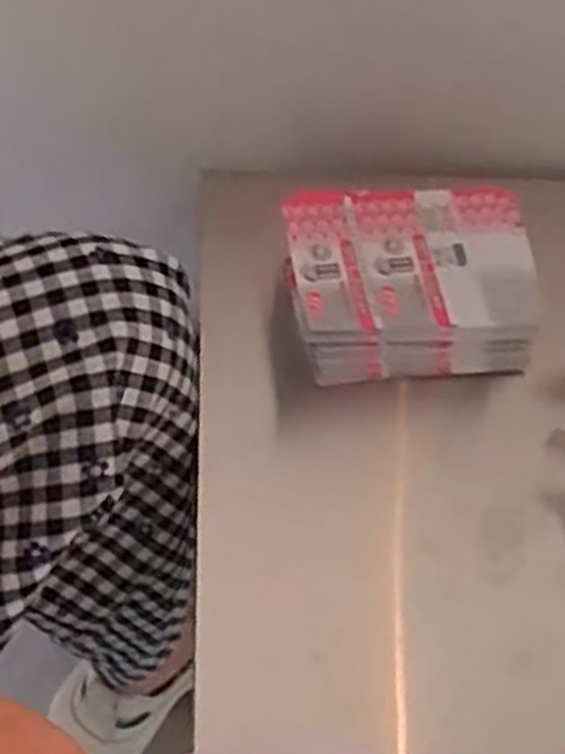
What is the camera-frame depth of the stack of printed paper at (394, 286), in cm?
47.8
